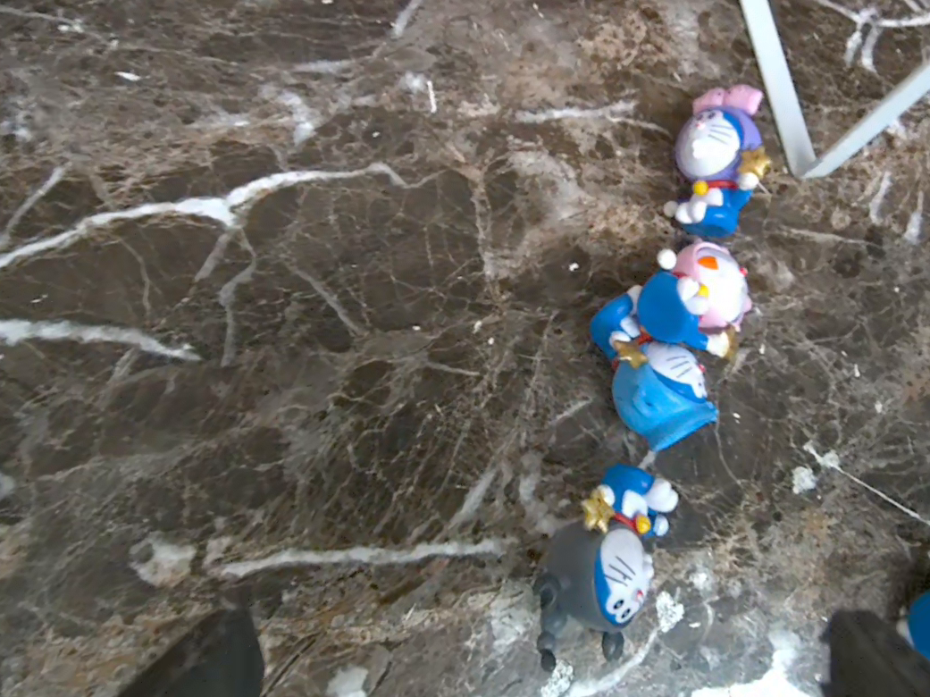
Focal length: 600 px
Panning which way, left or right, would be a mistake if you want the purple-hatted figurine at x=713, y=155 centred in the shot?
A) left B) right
A) left
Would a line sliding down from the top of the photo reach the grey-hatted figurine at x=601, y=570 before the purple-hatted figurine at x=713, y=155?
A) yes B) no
B) no
